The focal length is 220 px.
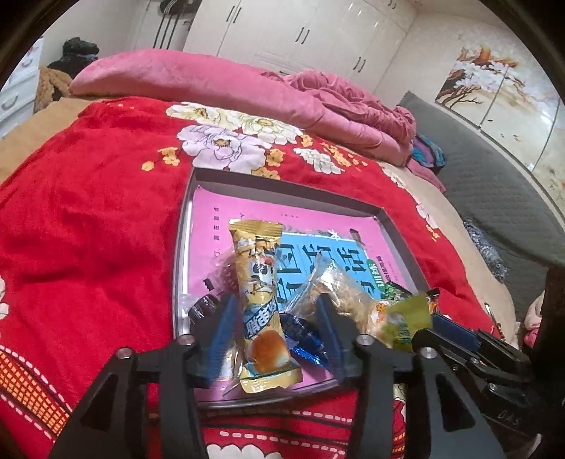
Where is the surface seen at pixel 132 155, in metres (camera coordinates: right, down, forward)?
(-0.196, -0.116, 0.228)

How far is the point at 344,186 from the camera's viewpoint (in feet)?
1.220

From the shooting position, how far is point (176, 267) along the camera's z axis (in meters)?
0.142

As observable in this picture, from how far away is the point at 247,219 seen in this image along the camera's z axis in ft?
0.776

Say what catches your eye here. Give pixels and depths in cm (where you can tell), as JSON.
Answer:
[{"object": "tray", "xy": [178, 268]}, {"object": "yellow snack stick", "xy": [261, 304], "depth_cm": 12.1}]

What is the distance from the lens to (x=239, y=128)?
1.295ft

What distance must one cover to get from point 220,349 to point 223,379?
0.228 feet

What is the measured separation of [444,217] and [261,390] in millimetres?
906

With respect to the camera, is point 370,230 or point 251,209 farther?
point 370,230

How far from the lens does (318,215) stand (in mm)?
296

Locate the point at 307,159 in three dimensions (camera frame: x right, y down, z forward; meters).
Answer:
(0.051, -0.144, 0.361)

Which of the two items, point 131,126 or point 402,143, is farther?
point 402,143

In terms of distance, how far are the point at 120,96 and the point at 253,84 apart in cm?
37.1

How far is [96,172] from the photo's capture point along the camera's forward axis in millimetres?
183

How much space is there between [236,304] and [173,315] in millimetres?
45

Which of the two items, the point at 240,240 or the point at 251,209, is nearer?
the point at 240,240

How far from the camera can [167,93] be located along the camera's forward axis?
38.4 cm

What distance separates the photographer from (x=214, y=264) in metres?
0.186
